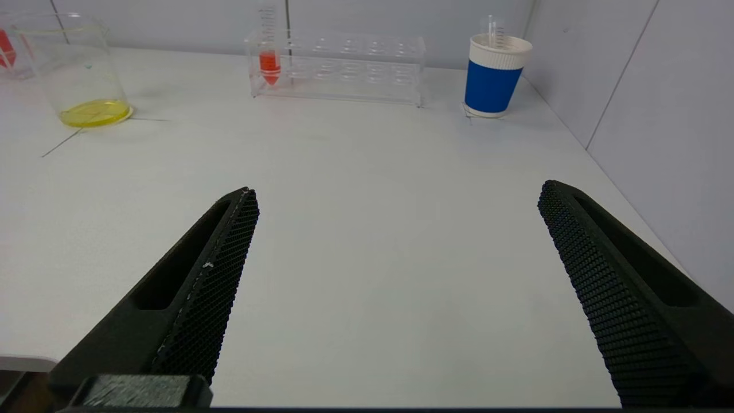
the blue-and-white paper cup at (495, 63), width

About 6.3 centimeters.

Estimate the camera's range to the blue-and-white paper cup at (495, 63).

The camera is 45.3 centimeters from the blue-and-white paper cup at (495, 63).

